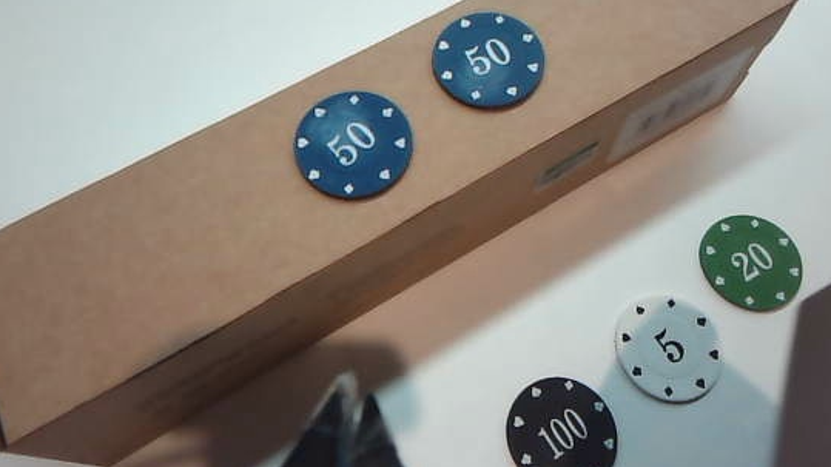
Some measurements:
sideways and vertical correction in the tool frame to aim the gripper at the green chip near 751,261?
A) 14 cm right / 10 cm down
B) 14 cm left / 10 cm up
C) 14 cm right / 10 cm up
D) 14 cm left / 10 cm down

A

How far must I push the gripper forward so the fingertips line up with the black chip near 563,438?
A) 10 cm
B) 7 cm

A

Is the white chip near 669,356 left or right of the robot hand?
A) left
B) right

B

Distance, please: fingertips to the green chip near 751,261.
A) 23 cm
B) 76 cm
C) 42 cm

A

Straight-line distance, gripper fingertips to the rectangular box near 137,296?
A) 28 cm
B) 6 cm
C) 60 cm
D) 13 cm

D

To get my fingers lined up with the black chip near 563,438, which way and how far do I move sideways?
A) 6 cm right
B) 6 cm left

A

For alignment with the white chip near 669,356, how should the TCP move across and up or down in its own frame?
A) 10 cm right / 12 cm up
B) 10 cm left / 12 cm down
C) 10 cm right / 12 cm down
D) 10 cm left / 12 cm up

C

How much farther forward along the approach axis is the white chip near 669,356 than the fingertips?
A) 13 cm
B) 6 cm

A

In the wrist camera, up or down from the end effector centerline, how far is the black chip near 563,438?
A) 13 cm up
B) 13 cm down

B

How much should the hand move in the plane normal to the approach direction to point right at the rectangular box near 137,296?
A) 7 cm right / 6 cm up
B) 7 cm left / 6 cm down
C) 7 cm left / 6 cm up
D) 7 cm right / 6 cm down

B

